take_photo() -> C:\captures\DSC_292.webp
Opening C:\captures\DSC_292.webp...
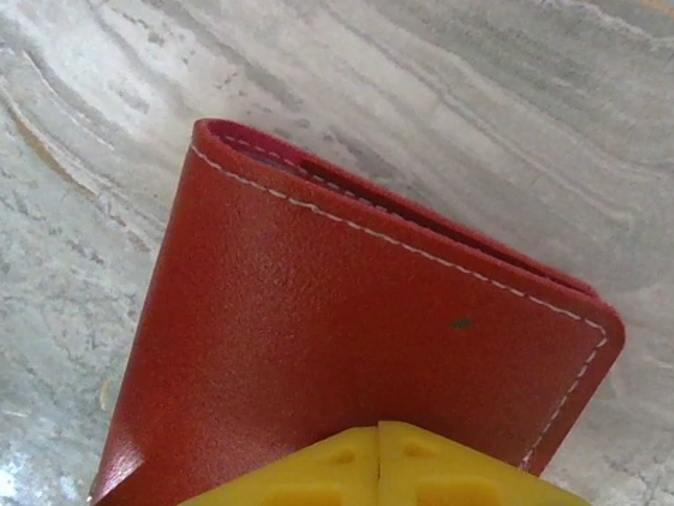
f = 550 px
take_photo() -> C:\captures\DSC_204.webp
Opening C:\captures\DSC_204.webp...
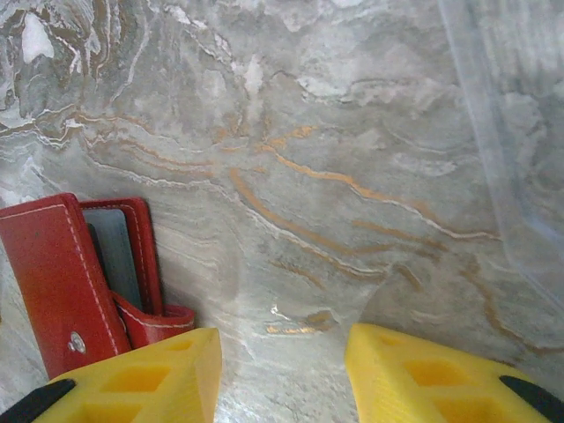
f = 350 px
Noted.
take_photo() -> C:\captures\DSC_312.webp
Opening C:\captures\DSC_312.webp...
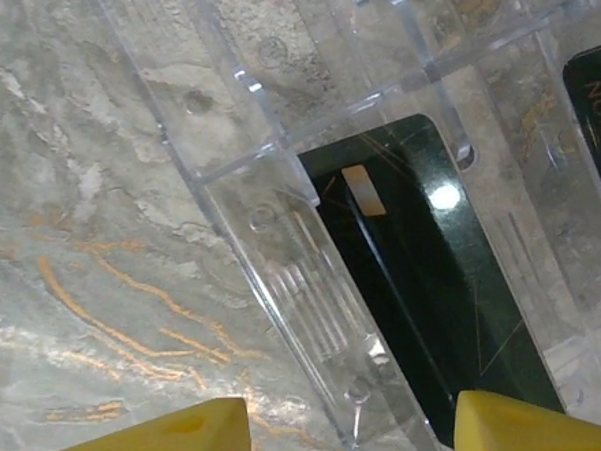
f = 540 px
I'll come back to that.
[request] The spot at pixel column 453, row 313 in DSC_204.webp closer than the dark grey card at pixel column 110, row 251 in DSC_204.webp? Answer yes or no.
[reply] Yes
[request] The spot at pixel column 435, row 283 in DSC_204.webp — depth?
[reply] 8.1 cm
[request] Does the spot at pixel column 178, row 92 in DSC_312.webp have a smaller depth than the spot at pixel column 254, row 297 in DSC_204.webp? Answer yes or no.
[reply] No
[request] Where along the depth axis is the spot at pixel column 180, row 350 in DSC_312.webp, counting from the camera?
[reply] 16.4 cm
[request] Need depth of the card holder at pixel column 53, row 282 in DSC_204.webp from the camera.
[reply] 12.0 cm
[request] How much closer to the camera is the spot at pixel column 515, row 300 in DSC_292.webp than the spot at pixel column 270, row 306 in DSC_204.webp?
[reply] 2.3 cm
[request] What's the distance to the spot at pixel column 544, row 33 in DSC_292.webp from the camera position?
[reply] 8.2 cm
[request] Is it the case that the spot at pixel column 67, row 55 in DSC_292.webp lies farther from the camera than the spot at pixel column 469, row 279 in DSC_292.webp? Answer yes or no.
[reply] Yes
